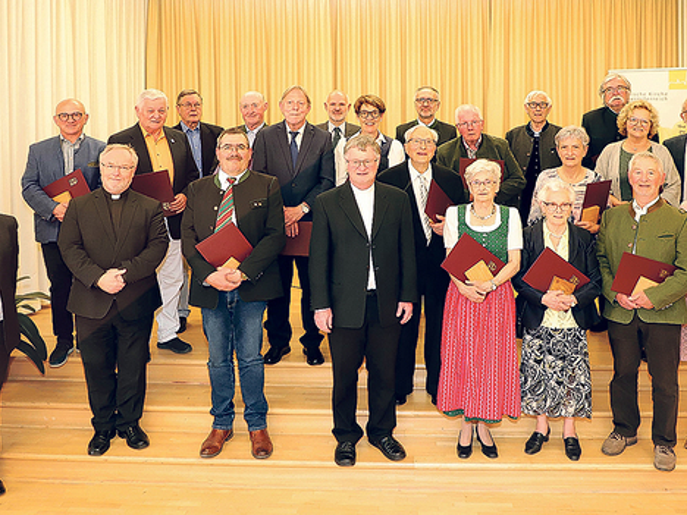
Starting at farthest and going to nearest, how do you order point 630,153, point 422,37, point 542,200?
point 422,37
point 630,153
point 542,200

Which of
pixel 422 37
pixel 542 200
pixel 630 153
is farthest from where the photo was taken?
pixel 422 37

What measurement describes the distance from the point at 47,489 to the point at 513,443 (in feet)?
7.84

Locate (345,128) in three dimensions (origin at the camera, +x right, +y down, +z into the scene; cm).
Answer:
(1, -83, 419)

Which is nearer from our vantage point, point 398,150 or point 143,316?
point 143,316

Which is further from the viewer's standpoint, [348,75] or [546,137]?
[348,75]

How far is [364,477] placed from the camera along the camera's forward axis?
324 cm

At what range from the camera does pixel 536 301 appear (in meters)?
3.13

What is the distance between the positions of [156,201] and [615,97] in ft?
9.72

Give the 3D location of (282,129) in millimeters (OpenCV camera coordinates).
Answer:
(-361, -755, 3836)

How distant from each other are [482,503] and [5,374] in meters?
2.37

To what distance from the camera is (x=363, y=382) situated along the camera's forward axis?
155 inches

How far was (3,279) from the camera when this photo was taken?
3.01 metres

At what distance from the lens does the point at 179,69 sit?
7467 mm

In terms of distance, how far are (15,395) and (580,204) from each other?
3.43 metres

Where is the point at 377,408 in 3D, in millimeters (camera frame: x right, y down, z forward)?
(174, 763, 3289)

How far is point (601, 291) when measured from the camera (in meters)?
3.19

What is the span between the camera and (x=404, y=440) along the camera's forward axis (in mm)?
3515

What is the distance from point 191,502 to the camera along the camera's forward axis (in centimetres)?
307

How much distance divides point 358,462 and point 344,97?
225cm

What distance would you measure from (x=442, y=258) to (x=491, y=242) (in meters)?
0.39

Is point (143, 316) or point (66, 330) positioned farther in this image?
point (66, 330)

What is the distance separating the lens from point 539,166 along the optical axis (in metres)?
4.32
